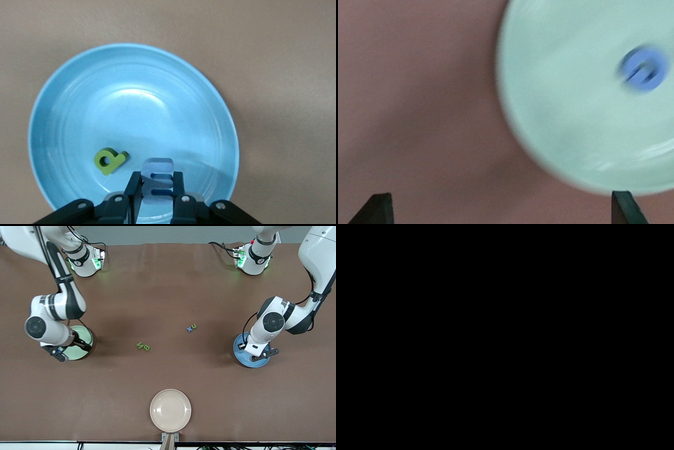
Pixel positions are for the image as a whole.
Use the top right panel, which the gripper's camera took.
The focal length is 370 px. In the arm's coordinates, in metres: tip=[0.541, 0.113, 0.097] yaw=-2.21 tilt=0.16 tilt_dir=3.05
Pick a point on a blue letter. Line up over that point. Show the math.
Blue letter: at (643, 67)
Where the gripper would land: (497, 112)
Offset right in the image ≈ 0.102 m
Offset up in the image ≈ 0.031 m
Image right, in the arm's axes = (cos(yaw), sin(yaw)) = (cos(-2.21), sin(-2.21)) = (-0.597, -0.803)
Image up, in the arm's axes = (-sin(yaw), cos(yaw)) = (0.803, -0.597)
Move = offset right · image right + offset up · image up = 0.102 · (-0.597, -0.803) + 0.031 · (0.803, -0.597) = (-0.036, -0.100) m
New position = tip + move = (0.541, 0.113) + (-0.036, -0.100) = (0.505, 0.013) m
Distance to move = √((-0.036)² + (-0.100)²) = 0.106 m
Lined up to begin with (within 0.02 m)? 0.106 ≥ 0.02, so no
